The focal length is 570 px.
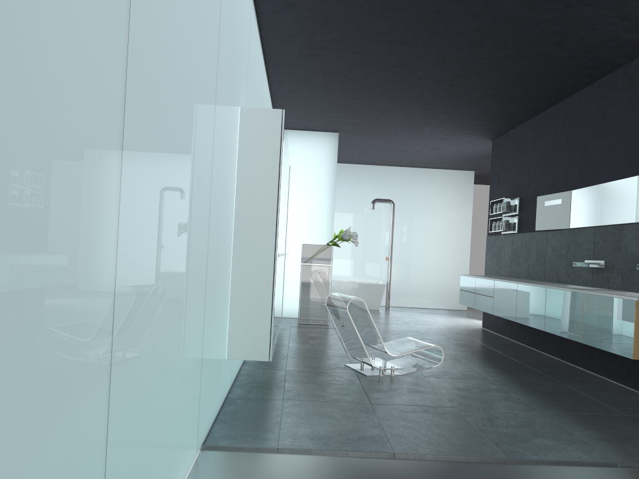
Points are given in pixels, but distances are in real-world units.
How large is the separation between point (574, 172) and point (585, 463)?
16.9 feet

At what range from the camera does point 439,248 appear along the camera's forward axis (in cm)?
1549

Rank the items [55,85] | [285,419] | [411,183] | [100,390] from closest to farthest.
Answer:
1. [55,85]
2. [100,390]
3. [285,419]
4. [411,183]

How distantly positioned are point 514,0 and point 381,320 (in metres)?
7.69

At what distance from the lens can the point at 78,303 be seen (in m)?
1.52

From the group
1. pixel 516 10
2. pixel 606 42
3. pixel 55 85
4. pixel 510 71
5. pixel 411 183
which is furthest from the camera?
pixel 411 183

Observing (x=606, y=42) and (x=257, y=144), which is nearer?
(x=257, y=144)

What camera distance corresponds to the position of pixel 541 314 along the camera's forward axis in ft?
23.4

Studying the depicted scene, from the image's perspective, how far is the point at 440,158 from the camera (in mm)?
13960

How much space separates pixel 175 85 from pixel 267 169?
251 cm

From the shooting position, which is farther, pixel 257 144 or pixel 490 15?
pixel 490 15

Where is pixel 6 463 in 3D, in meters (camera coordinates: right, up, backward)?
(-0.65, -0.46, -1.17)

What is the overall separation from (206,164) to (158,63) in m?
1.26

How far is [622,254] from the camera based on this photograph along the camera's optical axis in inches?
265

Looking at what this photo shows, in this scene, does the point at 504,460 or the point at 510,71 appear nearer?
the point at 504,460

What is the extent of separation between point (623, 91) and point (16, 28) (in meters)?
7.36

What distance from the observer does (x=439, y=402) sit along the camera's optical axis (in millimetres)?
5303

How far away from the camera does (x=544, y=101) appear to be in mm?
8713

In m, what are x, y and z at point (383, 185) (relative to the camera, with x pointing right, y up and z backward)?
(1.72, 1.45, -15.47)

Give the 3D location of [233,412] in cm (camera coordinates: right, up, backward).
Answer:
(-70, -141, -464)

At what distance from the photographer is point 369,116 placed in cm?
1020

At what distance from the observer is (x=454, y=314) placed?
14081 millimetres

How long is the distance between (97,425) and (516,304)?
23.3ft
